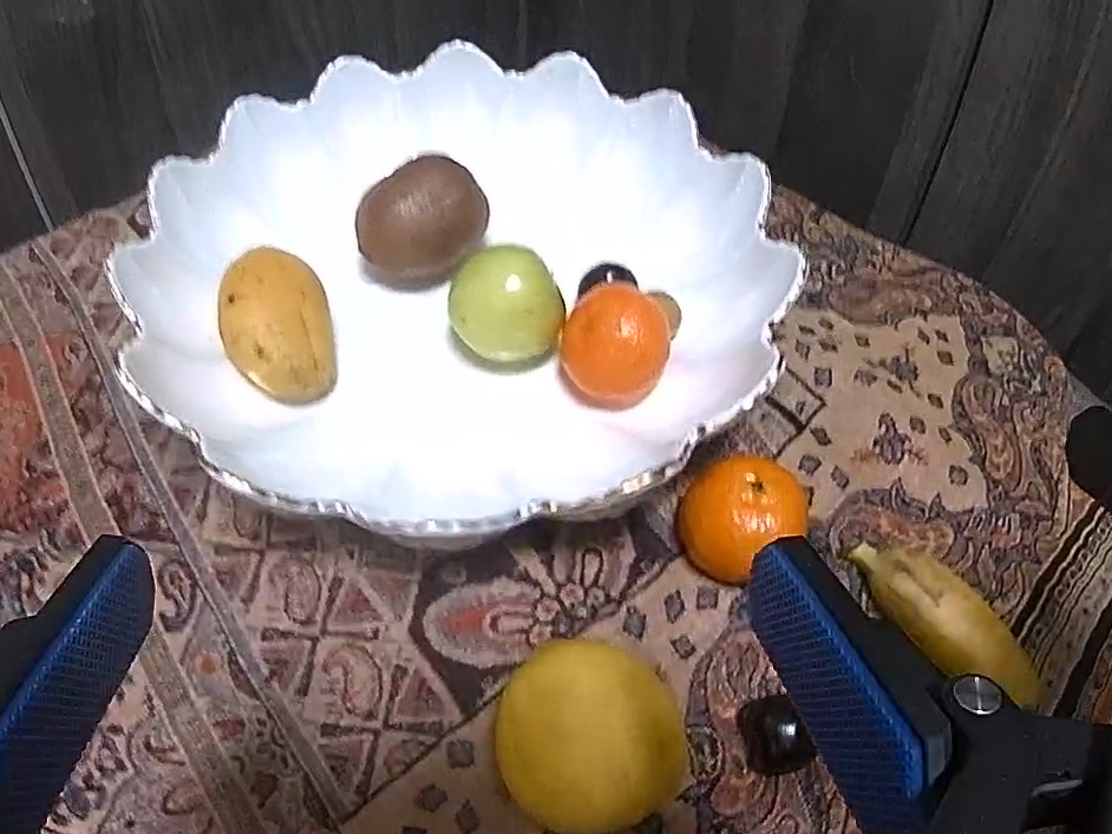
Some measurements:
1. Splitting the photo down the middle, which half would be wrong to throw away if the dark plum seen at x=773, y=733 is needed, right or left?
right
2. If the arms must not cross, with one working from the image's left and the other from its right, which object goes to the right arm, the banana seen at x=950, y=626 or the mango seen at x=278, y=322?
the banana
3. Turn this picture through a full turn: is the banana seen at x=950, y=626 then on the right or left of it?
right
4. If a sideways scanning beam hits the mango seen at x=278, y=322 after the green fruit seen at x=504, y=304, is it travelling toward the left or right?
left
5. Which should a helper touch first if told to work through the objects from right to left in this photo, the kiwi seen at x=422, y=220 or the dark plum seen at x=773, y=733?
the dark plum
